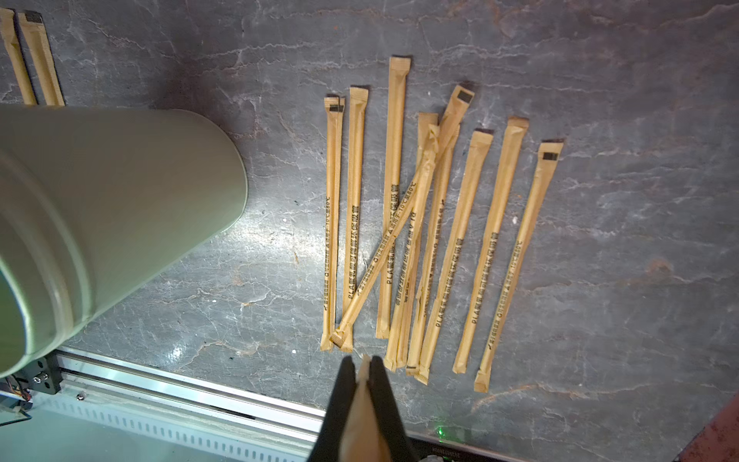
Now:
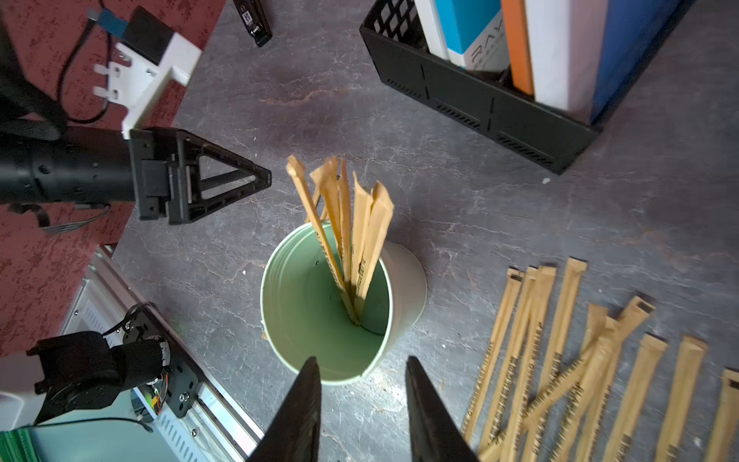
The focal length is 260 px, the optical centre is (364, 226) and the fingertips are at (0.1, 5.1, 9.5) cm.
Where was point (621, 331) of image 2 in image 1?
[442, 137]
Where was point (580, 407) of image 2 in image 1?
[415, 231]
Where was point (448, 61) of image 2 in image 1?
out of view
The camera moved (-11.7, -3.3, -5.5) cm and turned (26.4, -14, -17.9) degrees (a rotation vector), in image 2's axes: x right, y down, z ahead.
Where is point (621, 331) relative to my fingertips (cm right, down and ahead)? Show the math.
Same point in image 1: (442, 137)
Lens distortion: small
Without the rotation = (442, 137) rotated by (-26.4, 14, 17.9) degrees = (522, 297)
Parallax in x = 522 - 621 = -99 px
Pixels from centre = 522 - 364 = 158 px
Depth = (focal length * move right - pixels from centre * move ahead) / parallax = (260 * (-11.7) - 158 * (-5.5)) / (-99) = (-3042 - (-869)) / (-99) = -2173 / (-99) = 21.9 cm
Right of the camera: about 21.7 cm
Down from the camera: about 8.3 cm
Offset = (right, down, depth) - fingertips = (21.7, 8.3, 21.9) - (0.1, 5.1, 9.5) = (21.6, 3.2, 12.4) cm
Would closing now pinch that exact spot? no
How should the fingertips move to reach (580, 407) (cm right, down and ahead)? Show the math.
Same point in image 1: (415, 231)
Lens distortion: small
Without the rotation = (415, 231) rotated by (-26.4, 14, 17.9) degrees = (472, 399)
Parallax in x = 472 - 580 = -108 px
Pixels from centre = 472 - 364 = 108 px
Depth = (focal length * move right - pixels from centre * move ahead) / parallax = (260 * (-11.7) - 108 * (-5.5)) / (-108) = (-3042 - (-594)) / (-108) = -2448 / (-108) = 22.7 cm
Right of the camera: about 18.9 cm
Down from the camera: about 14.8 cm
Offset = (right, down, depth) - fingertips = (18.9, 14.8, 22.7) - (0.1, 5.1, 9.5) = (18.8, 9.7, 13.2) cm
Would closing now pinch that exact spot? no
